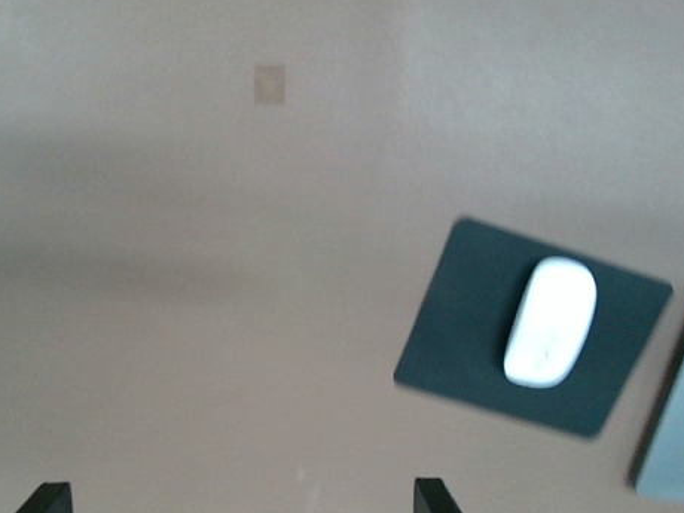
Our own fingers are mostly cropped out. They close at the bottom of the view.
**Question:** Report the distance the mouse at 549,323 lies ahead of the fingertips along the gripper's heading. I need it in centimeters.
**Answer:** 31.7 centimeters.

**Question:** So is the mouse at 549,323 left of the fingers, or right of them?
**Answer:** Confirmed: right.

